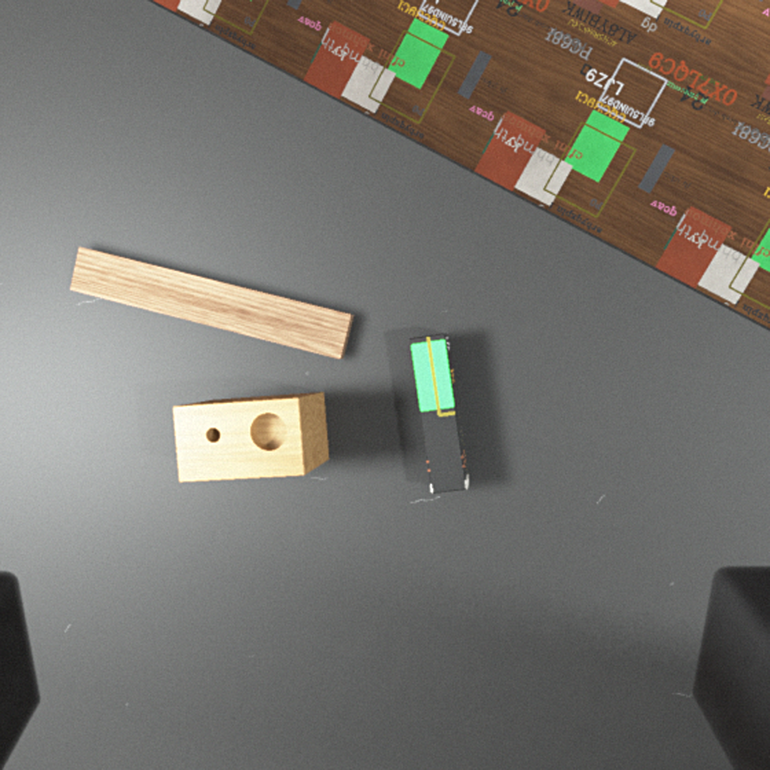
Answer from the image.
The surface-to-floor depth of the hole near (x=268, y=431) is 0.011 m.
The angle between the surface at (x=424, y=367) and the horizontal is 0 deg.
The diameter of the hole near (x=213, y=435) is 0.009 m.
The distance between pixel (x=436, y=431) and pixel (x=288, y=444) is 0.085 m.
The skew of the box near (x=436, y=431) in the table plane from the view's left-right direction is 82 deg.
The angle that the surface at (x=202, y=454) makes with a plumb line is 90 deg.
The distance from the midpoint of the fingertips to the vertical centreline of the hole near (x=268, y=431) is 0.108 m.
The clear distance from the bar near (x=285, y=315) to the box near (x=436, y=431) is 0.039 m.
